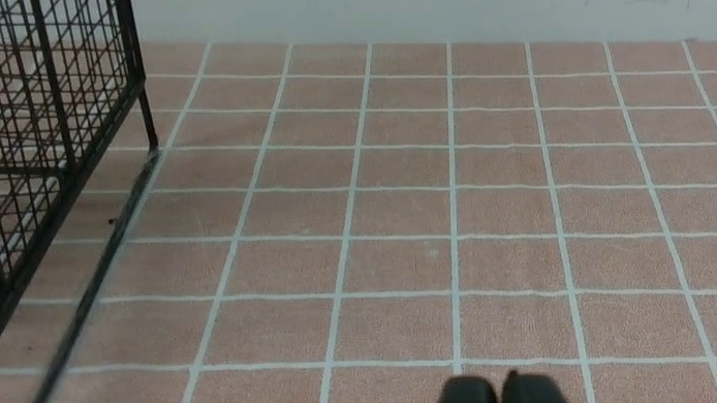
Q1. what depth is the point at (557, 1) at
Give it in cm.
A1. 58.7 centimeters

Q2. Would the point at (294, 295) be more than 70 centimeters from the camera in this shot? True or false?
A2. false

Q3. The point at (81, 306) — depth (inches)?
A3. 16.1 inches

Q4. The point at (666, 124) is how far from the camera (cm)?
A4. 51.5 centimeters

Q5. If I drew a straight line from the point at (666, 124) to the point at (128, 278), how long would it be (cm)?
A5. 29.8 centimeters

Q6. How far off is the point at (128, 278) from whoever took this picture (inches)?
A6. 16.7 inches

